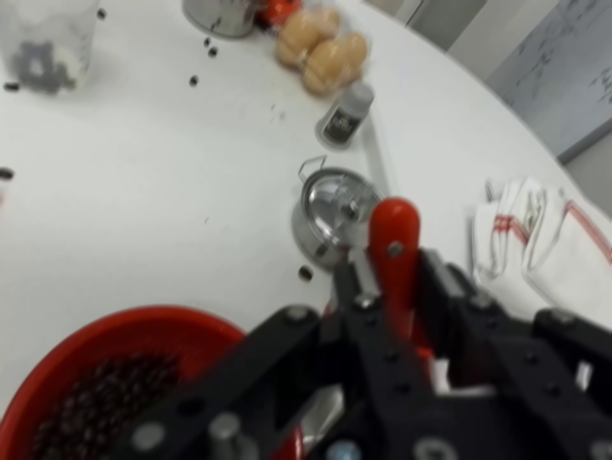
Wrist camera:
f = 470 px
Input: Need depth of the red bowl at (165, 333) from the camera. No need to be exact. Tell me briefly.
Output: The camera is 12 inches from the red bowl at (165, 333).
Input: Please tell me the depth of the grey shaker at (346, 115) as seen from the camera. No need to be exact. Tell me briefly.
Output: The camera is 19 inches from the grey shaker at (346, 115).
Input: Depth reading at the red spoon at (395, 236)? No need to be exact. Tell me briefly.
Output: I'd estimate 6 inches.
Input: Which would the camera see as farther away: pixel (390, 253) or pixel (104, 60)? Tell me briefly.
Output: Pixel (104, 60) is the farther one.
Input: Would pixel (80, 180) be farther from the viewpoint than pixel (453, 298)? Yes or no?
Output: Yes
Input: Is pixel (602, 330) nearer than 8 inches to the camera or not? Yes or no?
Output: Yes
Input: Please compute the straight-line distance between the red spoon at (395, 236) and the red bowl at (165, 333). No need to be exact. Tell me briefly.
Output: 7 inches
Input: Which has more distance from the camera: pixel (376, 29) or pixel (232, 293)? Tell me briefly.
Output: pixel (376, 29)
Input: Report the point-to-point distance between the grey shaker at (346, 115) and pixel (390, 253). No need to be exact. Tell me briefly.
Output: 14 inches or so.
